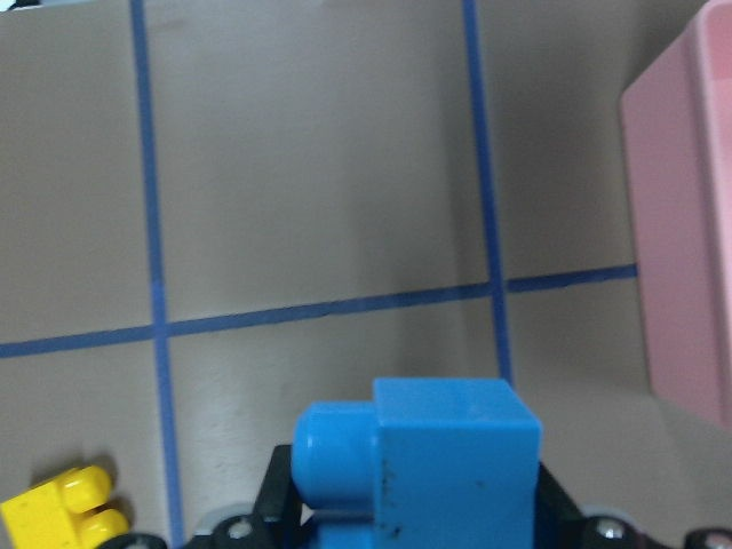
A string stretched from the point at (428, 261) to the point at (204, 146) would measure 18.0 centimeters.
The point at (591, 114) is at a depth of 38.8 centimeters.
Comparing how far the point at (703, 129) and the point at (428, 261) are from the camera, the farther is the point at (428, 261).
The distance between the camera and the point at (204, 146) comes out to 38.0 centimeters.
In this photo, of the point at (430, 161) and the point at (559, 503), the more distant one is the point at (430, 161).
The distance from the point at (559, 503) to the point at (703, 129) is 25.9 centimeters.
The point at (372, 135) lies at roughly 38.4 centimeters from the camera.
